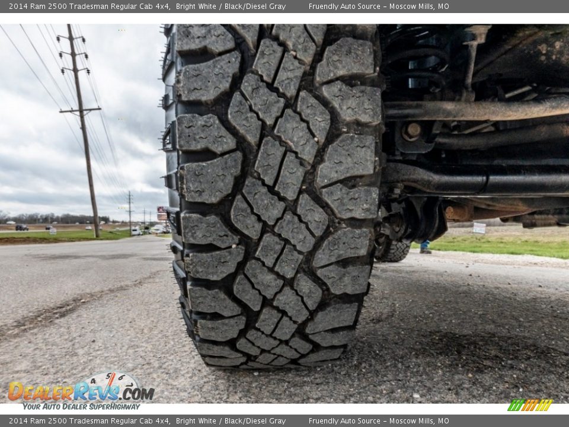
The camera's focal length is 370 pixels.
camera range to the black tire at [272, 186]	55.3 centimeters
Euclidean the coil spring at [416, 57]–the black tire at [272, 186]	41.2 centimeters
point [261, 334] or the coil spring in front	Point [261, 334]
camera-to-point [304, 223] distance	56.5 centimeters
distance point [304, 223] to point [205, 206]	15.2 centimeters
